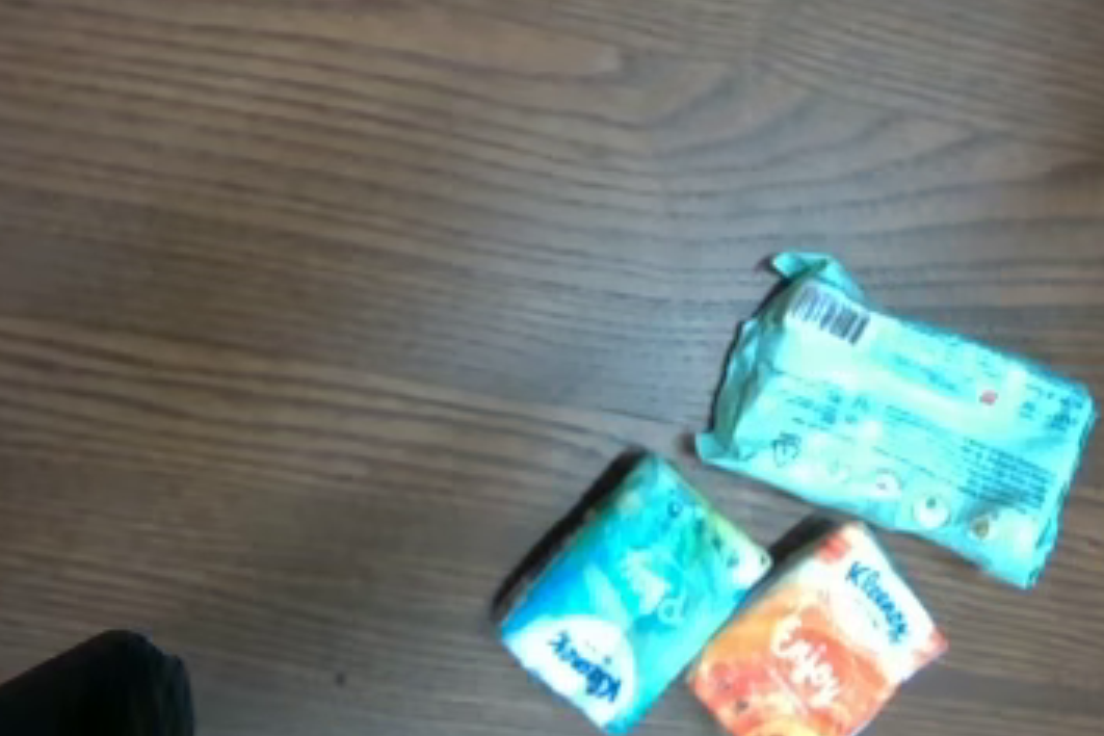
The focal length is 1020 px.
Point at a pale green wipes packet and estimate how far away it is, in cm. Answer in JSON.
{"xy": [884, 416], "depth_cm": 32.9}
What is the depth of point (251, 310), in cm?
31.9
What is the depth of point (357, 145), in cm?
32.6
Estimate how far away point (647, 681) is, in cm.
30.9
